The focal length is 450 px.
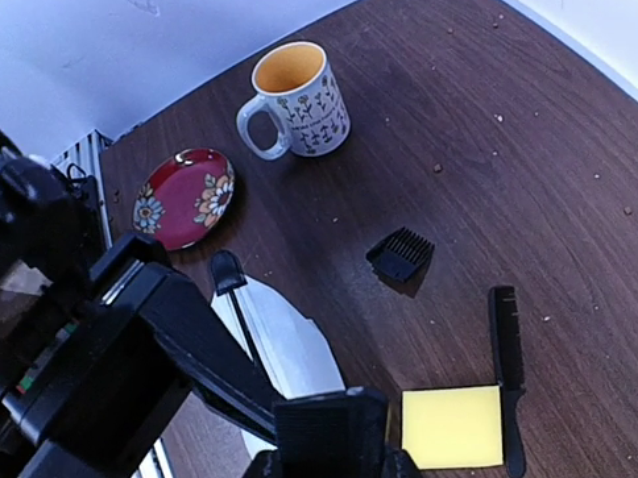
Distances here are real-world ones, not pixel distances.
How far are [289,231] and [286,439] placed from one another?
435 millimetres

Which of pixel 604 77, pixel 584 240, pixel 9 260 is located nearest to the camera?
pixel 9 260

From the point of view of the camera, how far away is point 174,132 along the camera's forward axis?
0.66 meters

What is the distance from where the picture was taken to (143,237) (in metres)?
0.14

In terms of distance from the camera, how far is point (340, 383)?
0.38 m

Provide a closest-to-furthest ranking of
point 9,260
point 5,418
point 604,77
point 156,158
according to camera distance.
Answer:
point 9,260, point 5,418, point 604,77, point 156,158

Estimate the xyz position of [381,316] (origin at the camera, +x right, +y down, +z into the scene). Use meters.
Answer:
(0.062, 0.077, 0.439)

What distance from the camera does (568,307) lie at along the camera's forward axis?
15.12 inches

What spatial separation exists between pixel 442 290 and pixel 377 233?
0.10 metres

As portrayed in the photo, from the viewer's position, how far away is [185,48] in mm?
694

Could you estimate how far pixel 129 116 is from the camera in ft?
2.45

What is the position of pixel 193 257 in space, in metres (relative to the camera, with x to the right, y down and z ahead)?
(-0.156, 0.023, 0.540)

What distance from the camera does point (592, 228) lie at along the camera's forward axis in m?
0.41

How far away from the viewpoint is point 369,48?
24.63 inches

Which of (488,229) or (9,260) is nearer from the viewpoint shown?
(9,260)

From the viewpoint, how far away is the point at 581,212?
42.1cm

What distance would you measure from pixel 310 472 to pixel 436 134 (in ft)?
1.61

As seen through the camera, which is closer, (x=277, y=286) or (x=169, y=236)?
(x=277, y=286)

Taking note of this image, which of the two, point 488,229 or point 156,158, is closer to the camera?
point 488,229

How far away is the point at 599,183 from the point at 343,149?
310 mm

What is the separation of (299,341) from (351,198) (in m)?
0.21

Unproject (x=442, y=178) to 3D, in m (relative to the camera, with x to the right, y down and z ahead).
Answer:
(0.139, -0.068, 0.489)

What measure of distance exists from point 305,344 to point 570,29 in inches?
22.53
